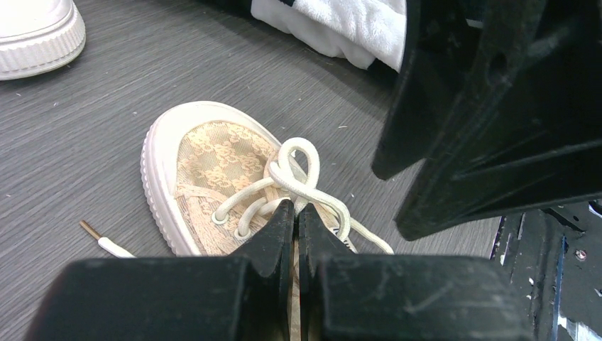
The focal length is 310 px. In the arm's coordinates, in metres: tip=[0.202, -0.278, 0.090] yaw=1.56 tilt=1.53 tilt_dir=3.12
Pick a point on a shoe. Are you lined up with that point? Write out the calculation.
Shoe: at (42, 28)
Where the gripper would land, going straight down: (267, 264)
Gap right in the picture: about -0.175 m
Gap up in the picture: about 0.130 m
Picture right, in the arm's axes = (cos(yaw), sin(yaw)) = (cos(1.56), sin(1.56)) = (0.011, 1.000)
Picture up, in the arm's axes = (-sin(yaw), cos(yaw)) = (-1.000, 0.011)
Move = gap right * picture right + gap up * picture up = -0.175 * (0.011, 1.000) + 0.130 * (-1.000, 0.011) = (-0.132, -0.174) m
New position = tip + move = (0.202, -0.278) + (-0.132, -0.174) = (0.070, -0.452) m
Length of the move = sqrt((-0.132)^2 + (-0.174)^2) = 0.218 m
Lined up (within 0.02 m)? 0.218 >= 0.02, so no
